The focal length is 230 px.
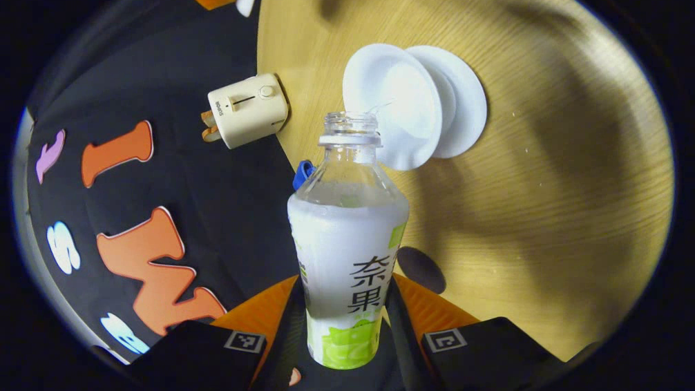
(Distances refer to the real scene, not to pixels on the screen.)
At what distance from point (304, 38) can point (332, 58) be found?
0.314 feet

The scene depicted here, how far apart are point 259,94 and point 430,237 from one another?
43.9 centimetres

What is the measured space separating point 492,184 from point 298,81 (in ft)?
1.239

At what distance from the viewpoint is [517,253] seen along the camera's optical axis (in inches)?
6.12

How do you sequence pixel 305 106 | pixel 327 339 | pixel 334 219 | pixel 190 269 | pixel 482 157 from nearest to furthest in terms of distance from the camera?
pixel 334 219, pixel 327 339, pixel 482 157, pixel 305 106, pixel 190 269

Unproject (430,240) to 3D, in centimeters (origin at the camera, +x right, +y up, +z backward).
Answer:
(10.5, -6.6, -26.3)

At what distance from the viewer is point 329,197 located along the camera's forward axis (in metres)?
0.090

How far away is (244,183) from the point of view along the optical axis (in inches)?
22.71

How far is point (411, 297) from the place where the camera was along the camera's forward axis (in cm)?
10.3

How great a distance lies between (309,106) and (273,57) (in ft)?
0.662

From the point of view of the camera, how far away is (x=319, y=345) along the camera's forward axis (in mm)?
119

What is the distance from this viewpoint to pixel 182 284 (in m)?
0.440

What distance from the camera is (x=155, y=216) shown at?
0.448 metres

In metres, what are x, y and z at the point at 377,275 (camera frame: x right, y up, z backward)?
(0.014, -0.043, -0.096)

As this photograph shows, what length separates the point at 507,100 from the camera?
106 mm

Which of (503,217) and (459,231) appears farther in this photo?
(459,231)

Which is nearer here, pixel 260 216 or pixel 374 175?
pixel 374 175
